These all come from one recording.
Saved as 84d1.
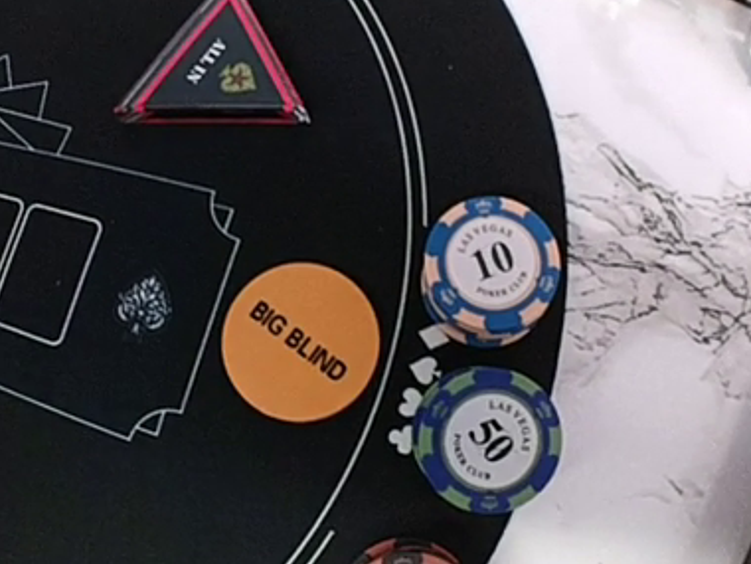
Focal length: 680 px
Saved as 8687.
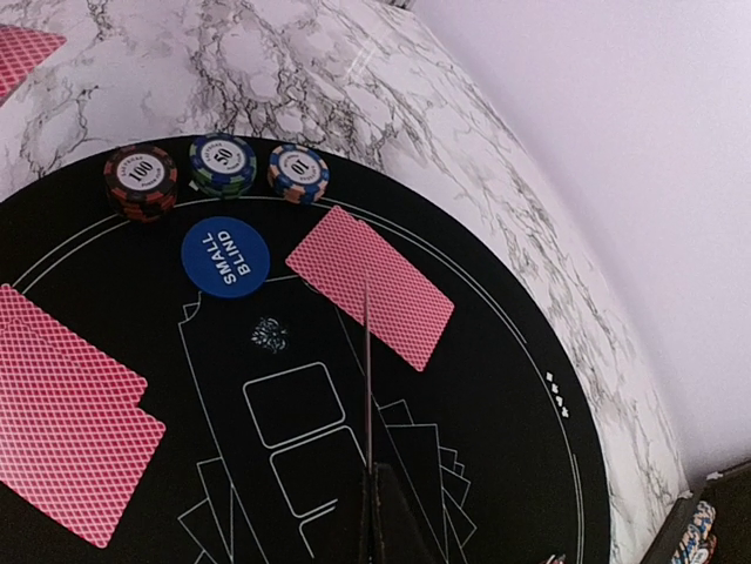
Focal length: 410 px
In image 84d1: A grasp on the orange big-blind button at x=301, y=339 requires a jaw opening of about 5 cm.
